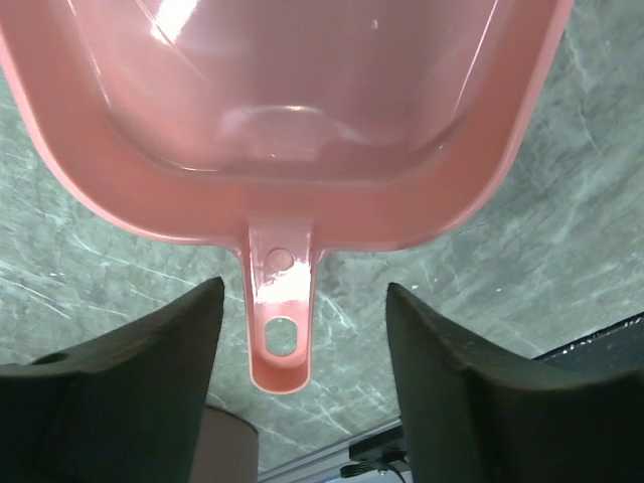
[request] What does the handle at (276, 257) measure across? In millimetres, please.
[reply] Around 23 mm, I'd say.
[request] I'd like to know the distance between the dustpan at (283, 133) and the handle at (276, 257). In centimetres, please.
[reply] That's roughly 4.5 cm.
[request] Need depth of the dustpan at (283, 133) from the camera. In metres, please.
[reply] Estimated at 0.141 m.
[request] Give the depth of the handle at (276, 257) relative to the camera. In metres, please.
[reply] I'd estimate 0.131 m.
